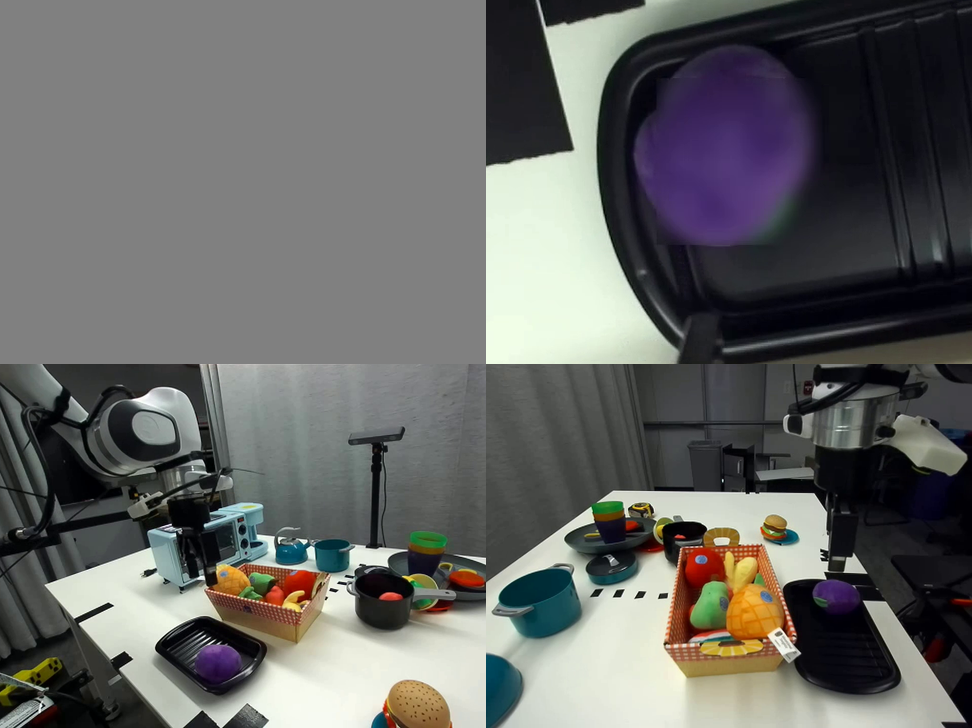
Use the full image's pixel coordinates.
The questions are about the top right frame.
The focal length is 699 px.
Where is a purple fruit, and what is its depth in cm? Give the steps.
Pixel: (728, 153)
Edge pixels: (682, 66), (771, 228)
Size in the image = √((771 − 682)² + (228 − 66)²) = 185 px
Physical size ≈ 7.4 cm
Depth = focal length × physical size / size in the image = 699 × 7.4 / 185 = 28.0 cm
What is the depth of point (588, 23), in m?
0.33
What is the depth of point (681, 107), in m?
0.27
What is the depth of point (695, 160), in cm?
26.5
